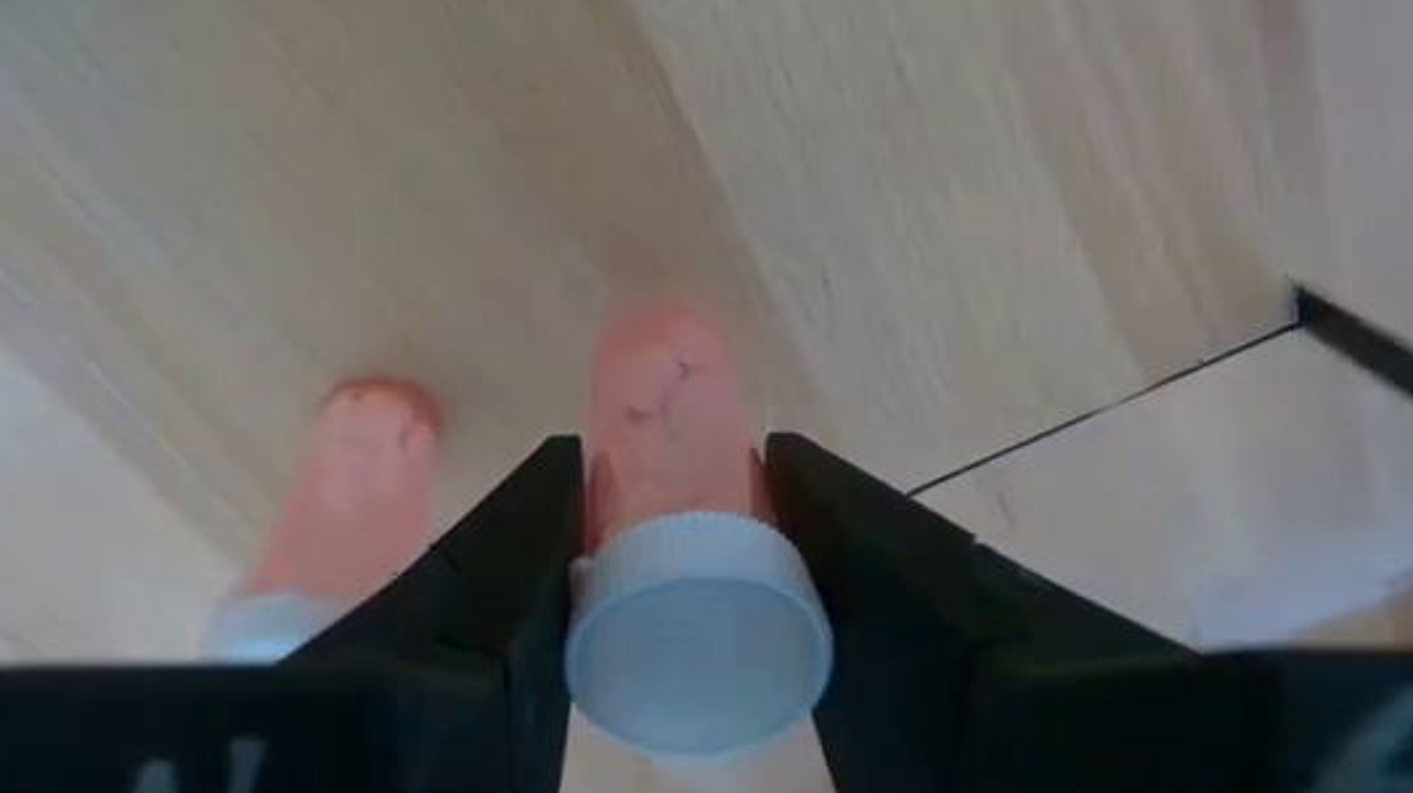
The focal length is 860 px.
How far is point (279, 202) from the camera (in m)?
0.14
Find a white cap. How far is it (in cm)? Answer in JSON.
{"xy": [701, 635], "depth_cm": 7.7}
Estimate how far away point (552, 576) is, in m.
0.07
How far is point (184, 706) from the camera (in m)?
0.03
